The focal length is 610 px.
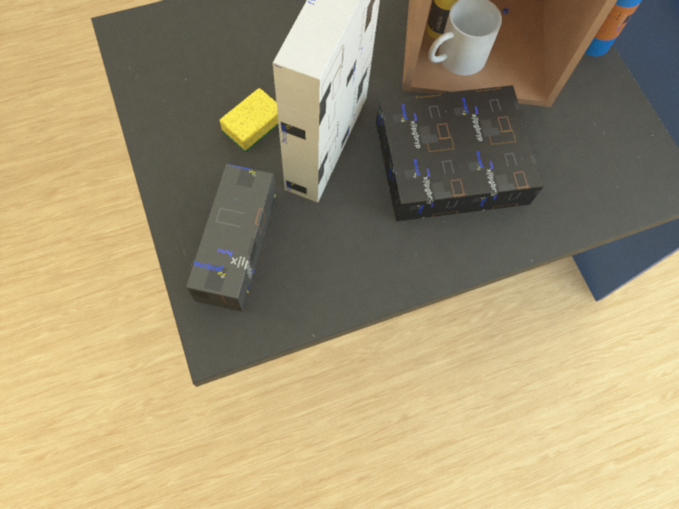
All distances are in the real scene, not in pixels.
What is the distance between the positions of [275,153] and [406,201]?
23.4 centimetres

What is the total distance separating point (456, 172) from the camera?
0.890 metres

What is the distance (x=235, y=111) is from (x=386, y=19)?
1.085 ft

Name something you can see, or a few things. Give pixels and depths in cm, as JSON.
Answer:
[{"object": "box", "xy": [457, 153], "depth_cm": 90.2}]

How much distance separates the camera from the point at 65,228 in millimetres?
1578

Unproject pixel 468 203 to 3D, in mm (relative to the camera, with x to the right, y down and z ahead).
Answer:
(192, -76, 904)

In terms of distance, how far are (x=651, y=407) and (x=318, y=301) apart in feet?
3.384

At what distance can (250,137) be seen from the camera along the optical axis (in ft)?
3.069

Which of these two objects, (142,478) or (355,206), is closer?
(355,206)

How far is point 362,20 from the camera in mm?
750

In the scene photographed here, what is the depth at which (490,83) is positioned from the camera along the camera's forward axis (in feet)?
3.318

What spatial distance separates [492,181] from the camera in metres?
0.887

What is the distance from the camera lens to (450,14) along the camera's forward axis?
94.5 cm

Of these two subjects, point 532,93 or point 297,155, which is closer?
point 297,155

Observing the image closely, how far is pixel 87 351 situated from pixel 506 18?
1.179 meters

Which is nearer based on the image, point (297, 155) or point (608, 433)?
point (297, 155)

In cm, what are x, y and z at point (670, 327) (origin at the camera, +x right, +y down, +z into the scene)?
(84.4, 18.5, 154.8)

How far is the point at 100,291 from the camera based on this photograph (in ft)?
4.993
